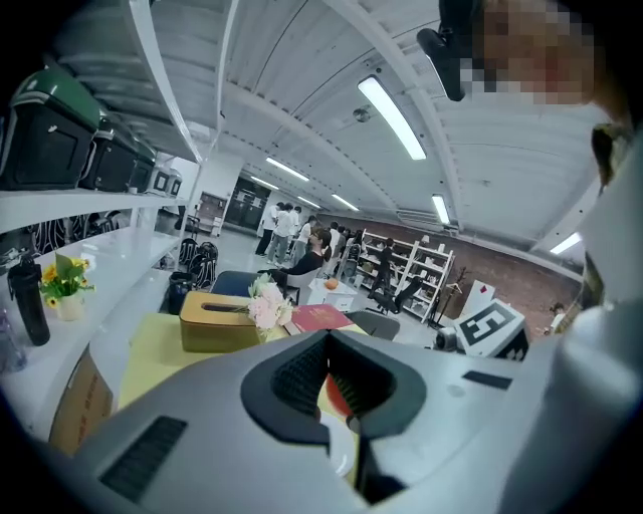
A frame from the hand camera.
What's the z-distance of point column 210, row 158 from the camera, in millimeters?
3580 millimeters
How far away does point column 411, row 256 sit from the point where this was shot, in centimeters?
388.2 centimeters
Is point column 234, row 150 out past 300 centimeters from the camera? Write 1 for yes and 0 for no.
1
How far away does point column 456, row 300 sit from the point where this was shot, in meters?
3.015 meters
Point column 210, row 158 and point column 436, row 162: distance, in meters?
5.777 meters
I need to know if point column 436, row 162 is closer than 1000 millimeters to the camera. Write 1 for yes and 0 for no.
0
